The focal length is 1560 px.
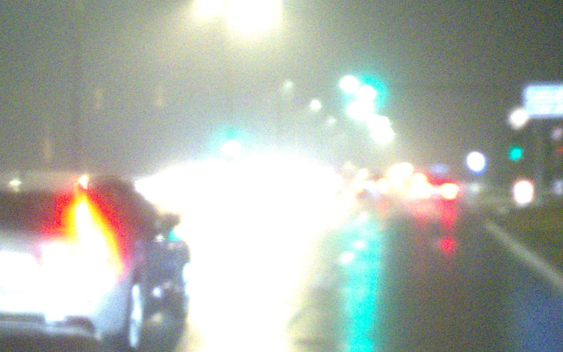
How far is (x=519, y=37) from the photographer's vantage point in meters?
68.4

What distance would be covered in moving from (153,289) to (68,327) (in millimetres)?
2067

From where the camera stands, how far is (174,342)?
13.6 metres

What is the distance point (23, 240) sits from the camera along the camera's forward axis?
36.3ft

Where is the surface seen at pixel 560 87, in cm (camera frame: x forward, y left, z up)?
(6835, -1222, 384)

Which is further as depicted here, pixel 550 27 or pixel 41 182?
pixel 550 27

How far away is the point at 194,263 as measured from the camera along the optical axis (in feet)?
49.1

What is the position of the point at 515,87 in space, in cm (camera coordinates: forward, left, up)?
(6876, -1031, 387)

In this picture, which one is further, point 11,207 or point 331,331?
point 331,331

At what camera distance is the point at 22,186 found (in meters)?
11.6

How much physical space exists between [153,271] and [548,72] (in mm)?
57475

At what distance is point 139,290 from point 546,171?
183 ft

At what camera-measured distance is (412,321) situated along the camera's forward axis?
16540mm

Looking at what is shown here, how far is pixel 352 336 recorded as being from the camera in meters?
14.8

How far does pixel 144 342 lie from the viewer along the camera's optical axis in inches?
459

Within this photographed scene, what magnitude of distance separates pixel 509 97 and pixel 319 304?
51261 millimetres

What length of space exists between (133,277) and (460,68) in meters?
58.2

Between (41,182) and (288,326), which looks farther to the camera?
(288,326)

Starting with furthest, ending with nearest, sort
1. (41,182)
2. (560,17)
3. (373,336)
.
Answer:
1. (560,17)
2. (373,336)
3. (41,182)

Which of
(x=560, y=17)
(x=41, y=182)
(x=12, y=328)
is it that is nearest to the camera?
(x=12, y=328)

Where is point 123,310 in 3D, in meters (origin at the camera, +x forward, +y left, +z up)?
(11.41, 1.16, -0.98)

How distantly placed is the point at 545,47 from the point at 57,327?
2333 inches

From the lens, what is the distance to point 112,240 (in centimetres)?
1145
